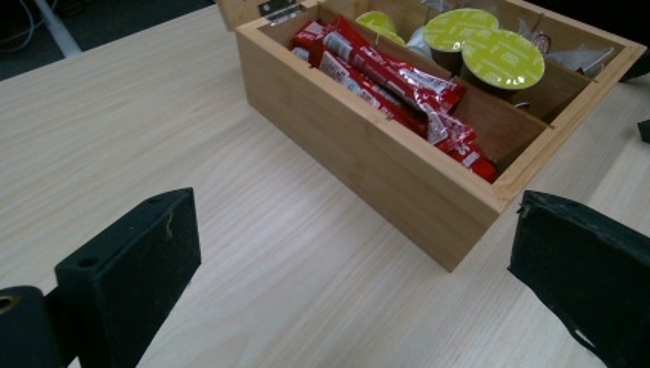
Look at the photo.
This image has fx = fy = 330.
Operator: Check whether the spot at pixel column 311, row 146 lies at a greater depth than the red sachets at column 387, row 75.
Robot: Yep.
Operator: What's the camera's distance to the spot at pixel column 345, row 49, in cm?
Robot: Approx. 23.6 centimetres.
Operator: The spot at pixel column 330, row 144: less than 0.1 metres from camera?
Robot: Nope.
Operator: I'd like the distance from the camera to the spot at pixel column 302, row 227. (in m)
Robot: Approx. 0.234 metres.
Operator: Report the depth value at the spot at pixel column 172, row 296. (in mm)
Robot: Approx. 77 millimetres.
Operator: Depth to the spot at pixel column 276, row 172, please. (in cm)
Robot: Approx. 26.5 centimetres.
